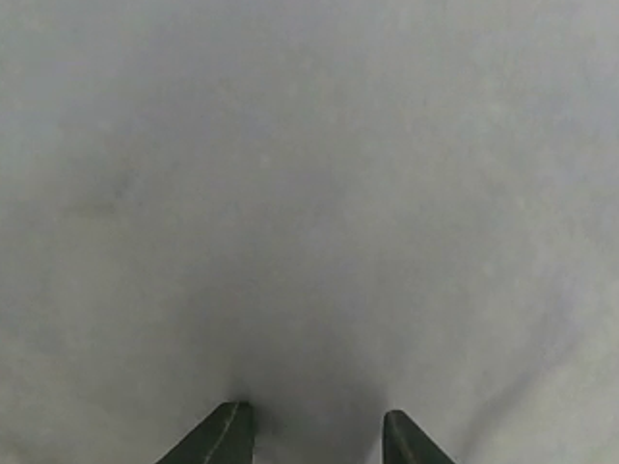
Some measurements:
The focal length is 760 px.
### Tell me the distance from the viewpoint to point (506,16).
roughly 120mm

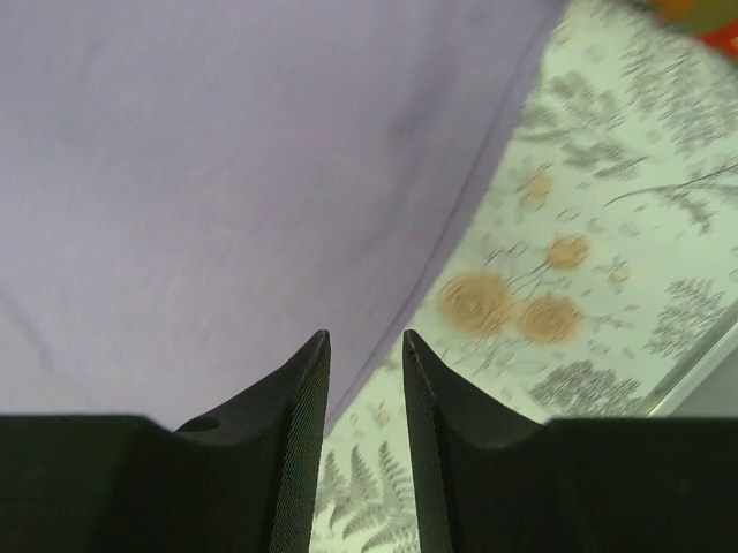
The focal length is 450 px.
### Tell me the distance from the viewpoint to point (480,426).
roughly 73mm

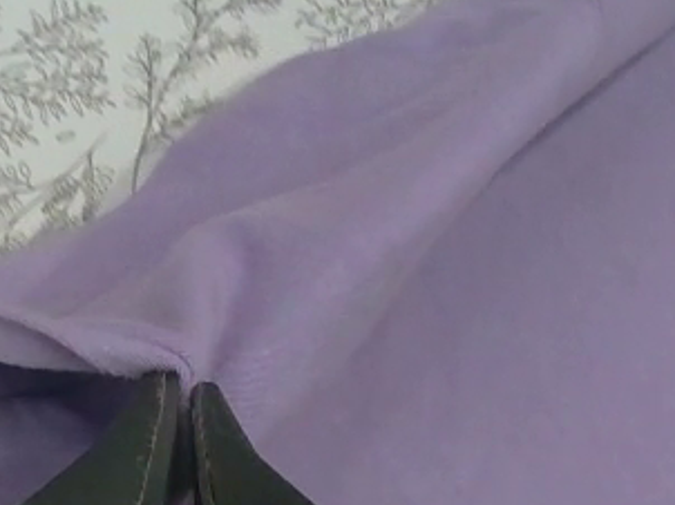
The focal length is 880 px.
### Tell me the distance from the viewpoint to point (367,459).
roughly 276mm

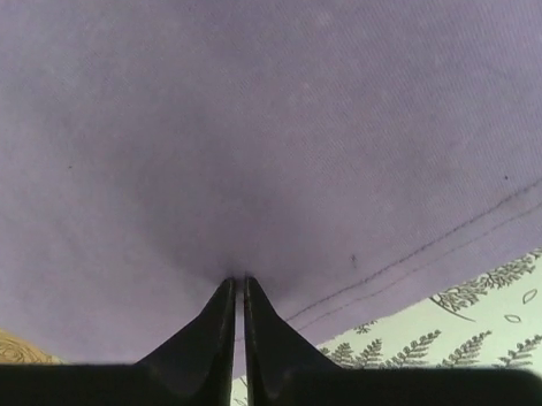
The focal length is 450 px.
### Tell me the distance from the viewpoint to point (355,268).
roughly 143mm

